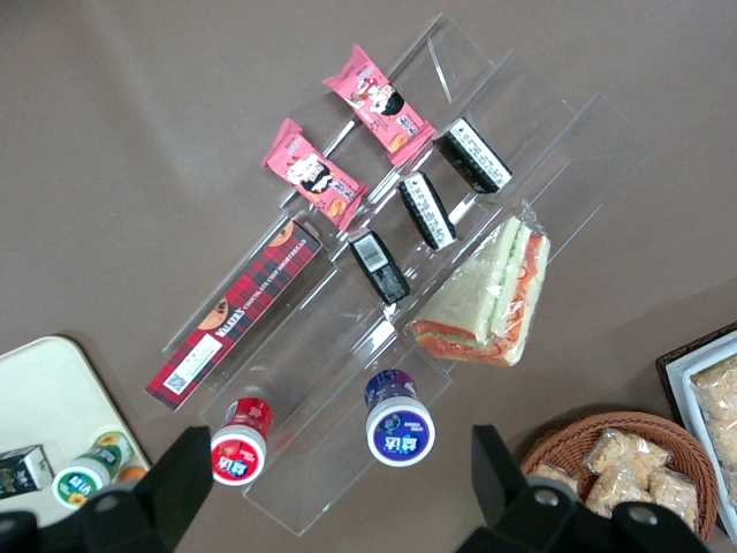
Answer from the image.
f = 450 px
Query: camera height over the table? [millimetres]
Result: 556 mm.
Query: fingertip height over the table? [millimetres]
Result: 413 mm.
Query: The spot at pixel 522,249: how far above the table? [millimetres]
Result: 177 mm.
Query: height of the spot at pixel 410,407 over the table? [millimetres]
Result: 229 mm.
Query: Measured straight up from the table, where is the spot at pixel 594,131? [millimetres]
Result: 0 mm.
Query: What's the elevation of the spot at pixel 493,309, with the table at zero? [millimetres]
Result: 236 mm.
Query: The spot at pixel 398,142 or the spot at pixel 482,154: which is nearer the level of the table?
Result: The spot at pixel 398,142.
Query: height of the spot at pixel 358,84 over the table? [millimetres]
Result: 68 mm.
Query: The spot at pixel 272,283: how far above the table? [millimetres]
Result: 109 mm.
